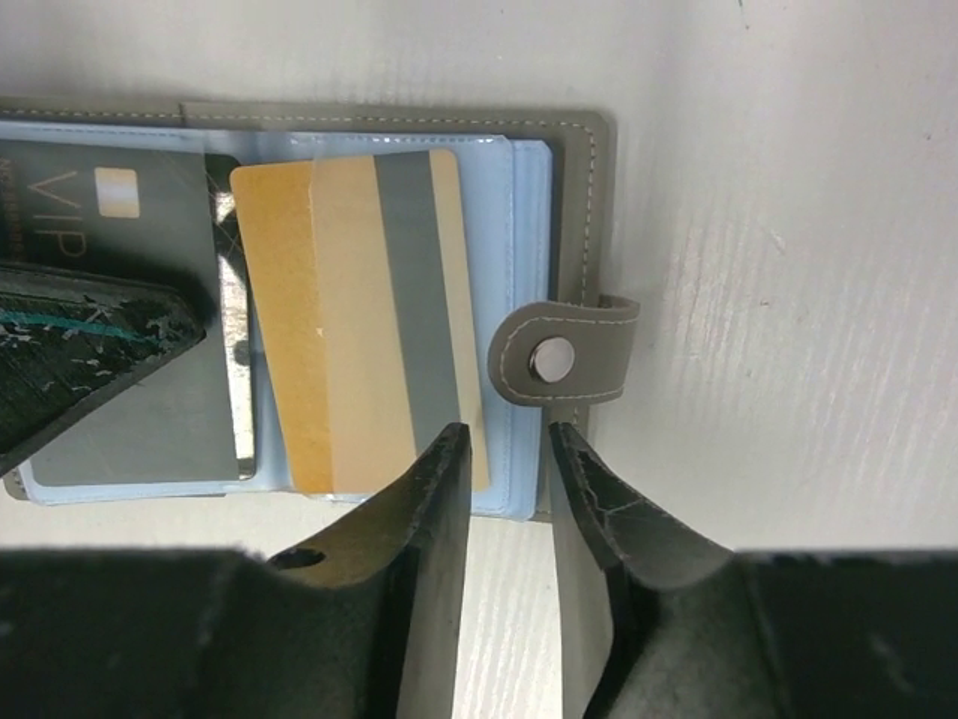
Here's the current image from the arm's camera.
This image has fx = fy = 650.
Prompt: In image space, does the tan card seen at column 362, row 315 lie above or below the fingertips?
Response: above

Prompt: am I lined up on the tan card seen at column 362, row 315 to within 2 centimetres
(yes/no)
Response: no

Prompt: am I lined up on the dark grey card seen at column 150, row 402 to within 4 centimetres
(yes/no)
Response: no

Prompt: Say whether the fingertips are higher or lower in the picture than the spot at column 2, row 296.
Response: lower

